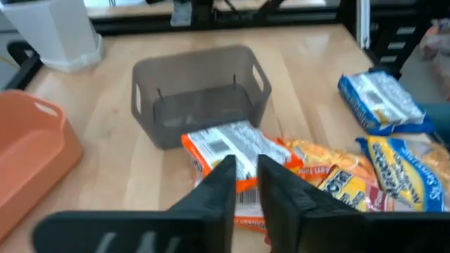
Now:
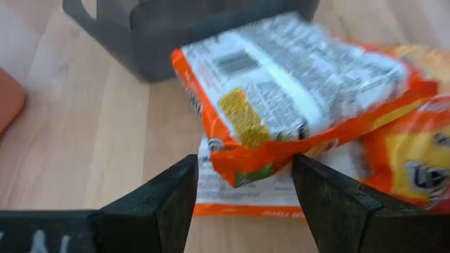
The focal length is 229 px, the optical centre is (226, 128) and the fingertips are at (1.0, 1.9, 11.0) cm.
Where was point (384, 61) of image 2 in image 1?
[282, 149]
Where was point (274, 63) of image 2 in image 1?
[236, 148]
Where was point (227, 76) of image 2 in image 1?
[215, 153]
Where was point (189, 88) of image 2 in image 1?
[193, 156]
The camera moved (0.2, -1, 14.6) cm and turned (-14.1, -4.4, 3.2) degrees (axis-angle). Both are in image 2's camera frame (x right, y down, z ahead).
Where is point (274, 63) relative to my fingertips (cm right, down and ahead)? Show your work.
In image 1: (236, 148)
Lens distortion: small
Without the rotation = (236, 148) rotated by (14.1, 4.4, -3.2) degrees = (253, 90)
Shift in y = 90 − 63 = 27 px
Pixels from centre = 90 − 128 = -38 px
Depth = (focal length × move down − pixels from centre × move ahead) ÷ shift = (229 × (-1) − (-38) × 14.6) ÷ 27 = (-229 − (-554.8)) ÷ 27 = 325.8 ÷ 27 = 12.1 cm
Right of the camera = (x − centre x) × depth ÷ focal length = (274 − 226) × 12.1 ÷ 229 = 2.5 cm
Down from the camera = (y − centre y) × depth ÷ focal length = (63 − 128) × 12.1 ÷ 229 = -3.4 cm
From the fingertips = (right, down, depth) − fingertips = (2.5, -3.4, 12.1) − (1.0, 1.9, 11.0) = (1.5, -5.3, 1.1) cm
Is that point where the fingertips would close? no
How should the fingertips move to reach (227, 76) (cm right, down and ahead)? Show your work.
In image 1: (215, 153)
Lens distortion: small
Without the rotation = (215, 153) rotated by (14.1, 4.4, -3.2) degrees = (233, 96)
Shift in y = 96 − 76 = 20 px
Pixels from centre = 96 − 128 = -32 px
Depth = (focal length × move down − pixels from centre × move ahead) ÷ shift = (229 × (-1) − (-32) × 14.6) ÷ 20 = (-229 − (-467.2)) ÷ 20 = 238.2 ÷ 20 = 11.9 cm
Right of the camera = (x − centre x) × depth ÷ focal length = (227 − 226) × 11.9 ÷ 229 = 0.1 cm
Down from the camera = (y − centre y) × depth ÷ focal length = (76 − 128) × 11.9 ÷ 229 = -2.7 cm
From the fingertips = (right, down, depth) − fingertips = (0.1, -2.7, 11.9) − (1.0, 1.9, 11.0) = (-0.9, -4.6, 0.9) cm
Is that point where the fingertips would close? no
